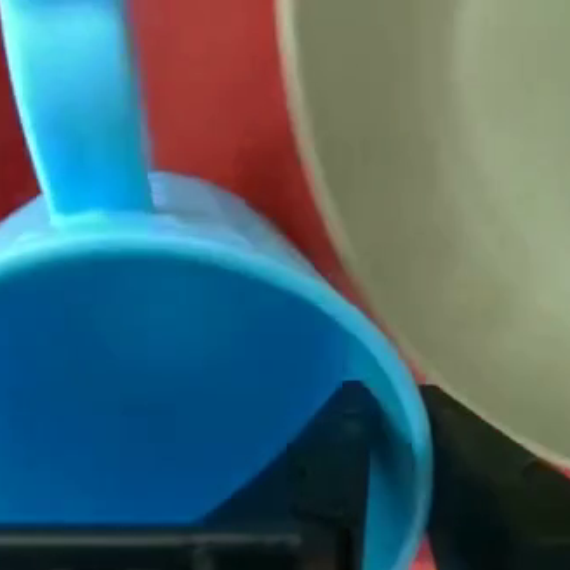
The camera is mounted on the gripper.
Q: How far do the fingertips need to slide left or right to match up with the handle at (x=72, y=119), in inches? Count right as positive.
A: -1.8
